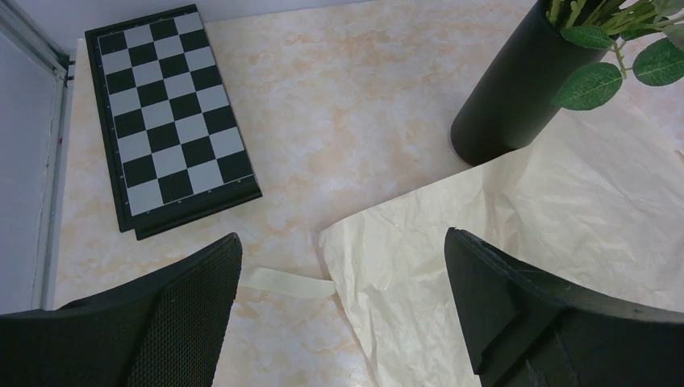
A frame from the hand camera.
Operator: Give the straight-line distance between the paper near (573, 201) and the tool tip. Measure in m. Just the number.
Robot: 0.42
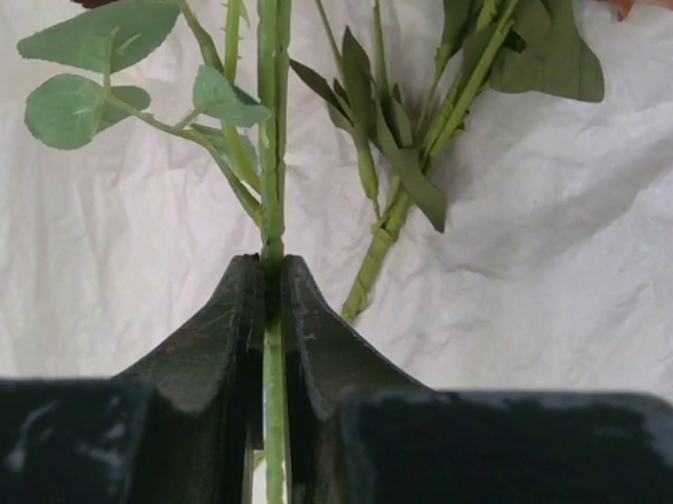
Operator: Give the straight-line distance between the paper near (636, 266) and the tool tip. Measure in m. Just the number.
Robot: 0.12
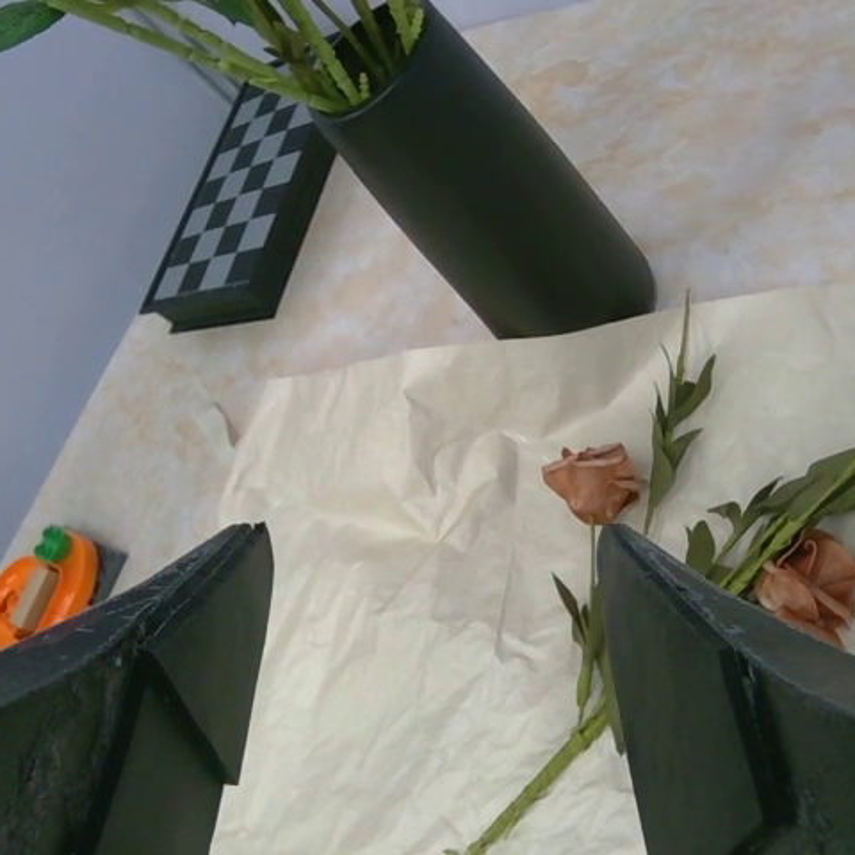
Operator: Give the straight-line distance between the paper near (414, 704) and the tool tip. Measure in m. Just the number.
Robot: 0.31
